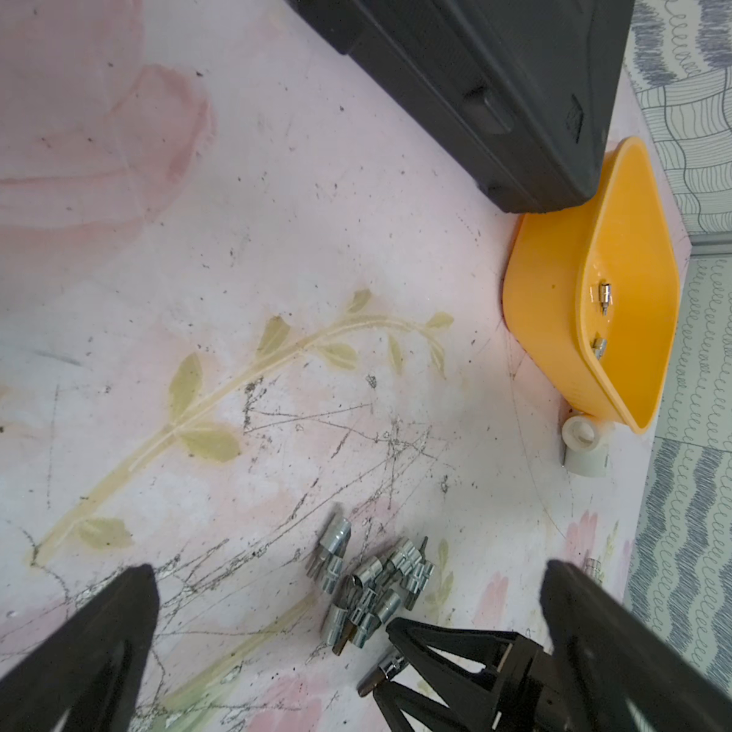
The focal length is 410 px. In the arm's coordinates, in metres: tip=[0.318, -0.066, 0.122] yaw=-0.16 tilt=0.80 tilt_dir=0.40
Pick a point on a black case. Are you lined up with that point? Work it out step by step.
Black case: at (501, 72)
Going straight down, the gripper lands at: (188, 470)
Gap right in the picture ≈ 0.122 m
Gap up in the picture ≈ 0.164 m
Picture right, in the arm's axes = (cos(yaw), sin(yaw)) = (cos(-0.16), sin(-0.16)) = (0.987, -0.159)
Picture up, in the arm's axes = (-sin(yaw), cos(yaw)) = (0.159, 0.987)
Move = gap right · picture right + gap up · picture up = 0.122 · (0.987, -0.159) + 0.164 · (0.159, 0.987) = (0.146, 0.142) m
Target = tip + move = (0.318, -0.066) + (0.146, 0.142) = (0.464, 0.076) m
Length of the move = √(0.146² + 0.142²) = 0.204 m
Lined up (within 0.02 m)? 0.204 ≥ 0.02, so no
